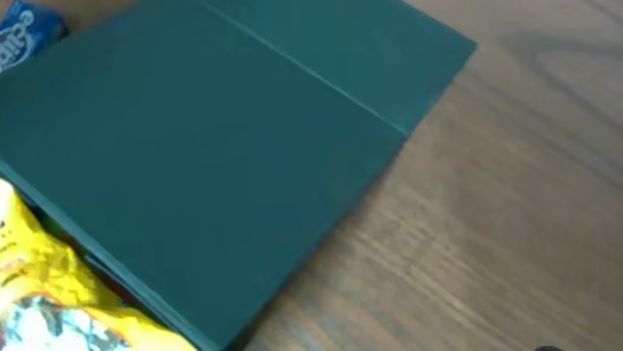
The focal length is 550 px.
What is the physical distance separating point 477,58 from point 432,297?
15.4 cm

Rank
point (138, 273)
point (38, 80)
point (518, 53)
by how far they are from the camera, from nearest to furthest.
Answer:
point (138, 273)
point (38, 80)
point (518, 53)

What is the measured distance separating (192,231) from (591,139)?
24.2 centimetres

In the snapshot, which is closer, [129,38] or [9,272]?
[9,272]

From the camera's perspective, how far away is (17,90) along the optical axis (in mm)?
293

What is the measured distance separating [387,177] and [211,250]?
5.04 inches

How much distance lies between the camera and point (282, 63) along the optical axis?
361mm

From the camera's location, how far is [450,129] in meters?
0.352

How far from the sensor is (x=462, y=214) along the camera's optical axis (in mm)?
336

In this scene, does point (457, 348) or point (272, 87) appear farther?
point (272, 87)

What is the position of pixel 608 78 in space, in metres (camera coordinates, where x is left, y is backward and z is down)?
(-0.179, -0.359, -0.059)

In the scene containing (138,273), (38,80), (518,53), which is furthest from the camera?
(518,53)

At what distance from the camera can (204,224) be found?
0.895ft

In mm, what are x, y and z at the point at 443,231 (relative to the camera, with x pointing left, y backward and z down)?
(-76, -334, 33)

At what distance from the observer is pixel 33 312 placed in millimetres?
259

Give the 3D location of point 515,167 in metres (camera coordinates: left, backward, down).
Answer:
(-0.120, -0.344, -0.005)

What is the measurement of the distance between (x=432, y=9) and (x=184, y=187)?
20.7 centimetres

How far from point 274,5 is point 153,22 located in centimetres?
8.2

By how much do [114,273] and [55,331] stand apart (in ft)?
0.162

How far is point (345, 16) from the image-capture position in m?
0.374

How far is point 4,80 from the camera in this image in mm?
295

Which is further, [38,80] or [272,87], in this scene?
[272,87]

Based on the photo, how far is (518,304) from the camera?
0.322 m
